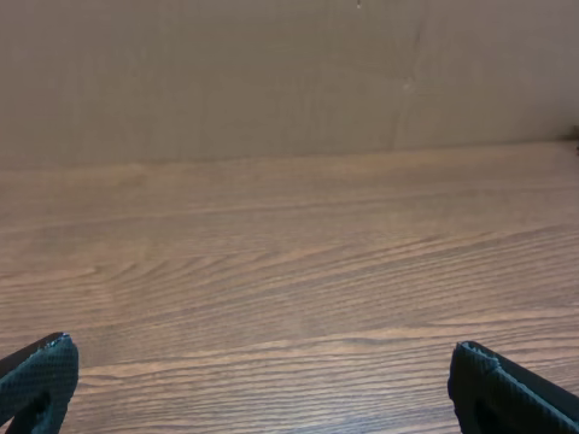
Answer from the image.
### Work out how far the back wall at pixel column 240, row 72 is from the camera's viewpoint. A rough figure will do.
54 cm

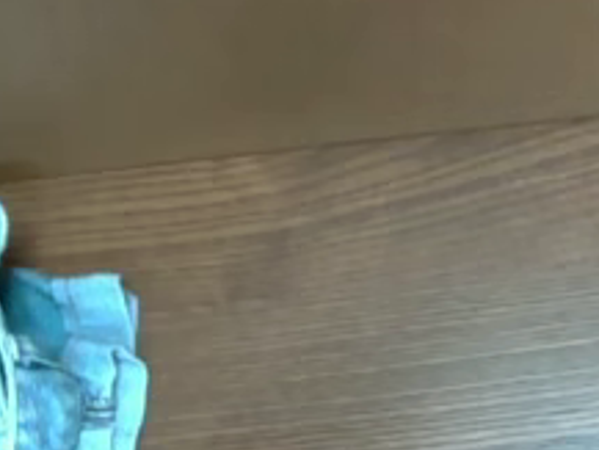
### Work out how far the surface at column 31, row 415 is from the camera's viewpoint. A rough figure will do.
38 cm

